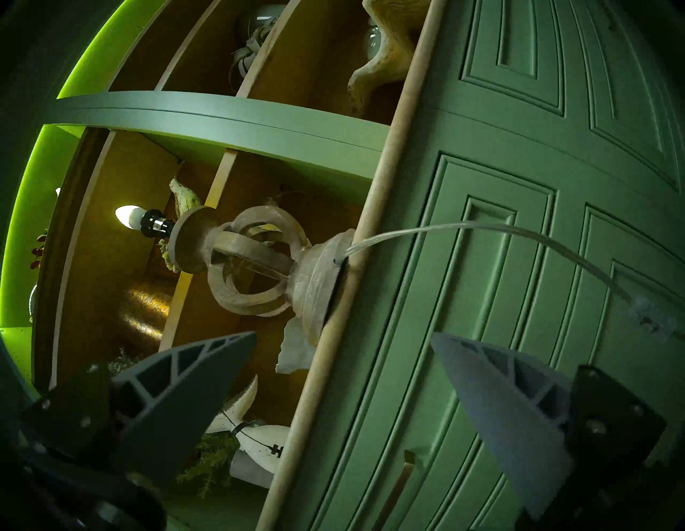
From the viewpoint of this photo, the spot at pixel (310, 389) is 246mm away.
From the lens, the spot at pixel (354, 306) is about 270mm away.
By my estimate, the spot at pixel (128, 300) is 582mm from the camera.
The range from the camera to the spot at pixel (291, 147) is 442mm.
The vector from the spot at pixel (354, 306) to the spot at pixel (219, 422) has a length of 401mm.
Of the spot at pixel (219, 422) and the spot at pixel (268, 324), the one farther from the camera is the spot at pixel (268, 324).
